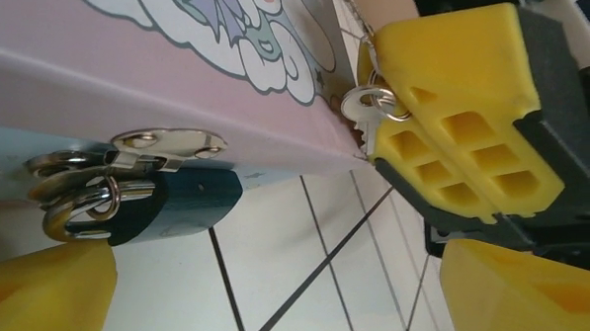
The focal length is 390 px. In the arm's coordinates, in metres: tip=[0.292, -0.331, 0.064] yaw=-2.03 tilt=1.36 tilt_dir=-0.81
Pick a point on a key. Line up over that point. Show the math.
Key: pixel (365, 102)
Spot straight below the gripper: (118, 292)
Offset right in the picture ≈ 0.000 m
Offset up in the picture ≈ 0.037 m
Picture right, in the arm's axes = (cos(yaw), sin(yaw)) = (cos(-2.03), sin(-2.03)) = (-0.443, -0.896)
Picture up, in the arm's axes = (-sin(yaw), cos(yaw)) = (0.896, -0.443)
Move = offset right · picture right + offset up · picture up = 0.000 · (-0.443, -0.896) + 0.037 · (0.896, -0.443) = (0.033, -0.016) m
Goal = tip + move = (0.292, -0.331) + (0.033, -0.016) = (0.325, -0.347) m
Length of the move = √(0.033² + (-0.016)²) = 0.037 m
Already lined up (within 0.02 m)? 0.037 ≥ 0.02, so no
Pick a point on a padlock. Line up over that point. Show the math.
Padlock: pixel (170, 202)
Spot straight below the gripper: (118, 292)
Offset right in the picture ≈ -0.028 m, ignoring height (the point only appears right of the landing spot because of the viewpoint)
Offset up in the picture ≈ 0.005 m
Picture right, in the arm's axes = (cos(yaw), sin(yaw)) = (cos(-2.03), sin(-2.03)) = (-0.443, -0.896)
Picture up, in the arm's axes = (-sin(yaw), cos(yaw)) = (0.896, -0.443)
Move = offset right · picture right + offset up · picture up = -0.028 · (-0.443, -0.896) + 0.005 · (0.896, -0.443) = (0.017, 0.023) m
Goal = tip + move = (0.292, -0.331) + (0.017, 0.023) = (0.309, -0.308) m
Length of the move = √(0.017² + 0.023²) = 0.029 m
Already lined up (within 0.02 m)? 0.029 ≥ 0.02, so no
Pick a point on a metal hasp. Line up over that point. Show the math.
Metal hasp: pixel (160, 144)
Spot straight below the gripper: (118, 292)
Offset right in the picture ≈ -0.044 m, ignoring height (the point only appears right of the landing spot because of the viewpoint)
Offset up in the picture ≈ 0.005 m
Picture right, in the arm's axes = (cos(yaw), sin(yaw)) = (cos(-2.03), sin(-2.03)) = (-0.443, -0.896)
Picture up, in the arm's axes = (-sin(yaw), cos(yaw)) = (0.896, -0.443)
Move = offset right · picture right + offset up · picture up = -0.044 · (-0.443, -0.896) + 0.005 · (0.896, -0.443) = (0.024, 0.037) m
Goal = tip + move = (0.292, -0.331) + (0.024, 0.037) = (0.316, -0.294) m
Length of the move = √(0.024² + 0.037²) = 0.044 m
Already lined up (within 0.02 m)? 0.044 ≥ 0.02, so no
